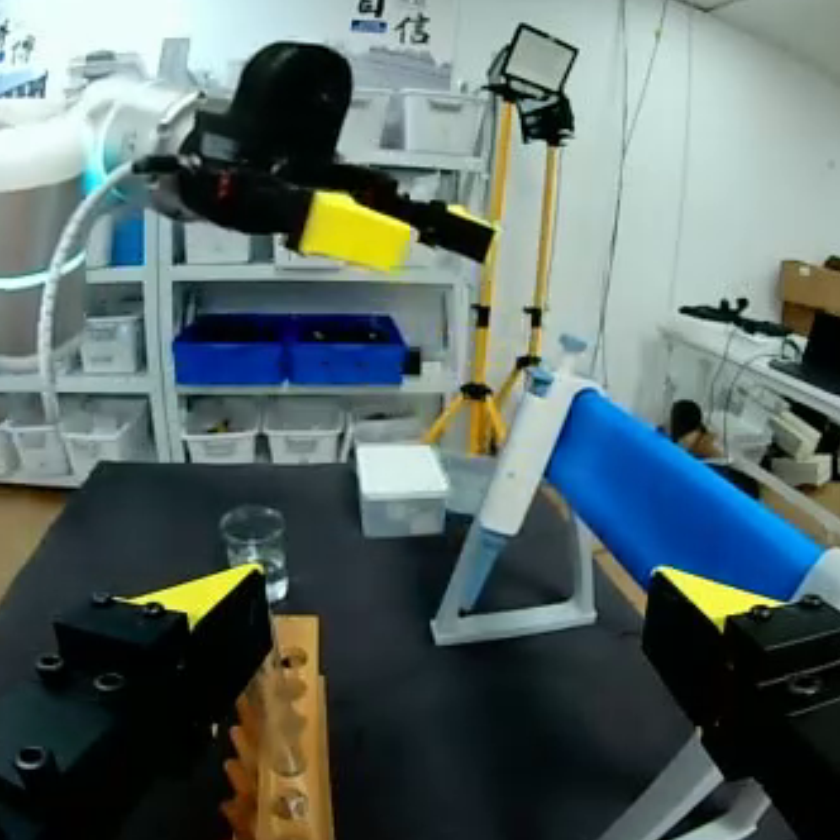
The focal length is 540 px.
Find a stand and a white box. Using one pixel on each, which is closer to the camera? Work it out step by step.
Stand: pixel (679, 507), depth: about 23.7 cm
White box: pixel (403, 487), depth: about 62.5 cm
Comparison: 23.7 < 62.5
Answer: stand
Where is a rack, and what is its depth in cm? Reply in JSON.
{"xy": [287, 795], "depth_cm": 21.6}
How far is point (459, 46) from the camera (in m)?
2.114
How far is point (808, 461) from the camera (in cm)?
243.1
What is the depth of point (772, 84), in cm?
252.7
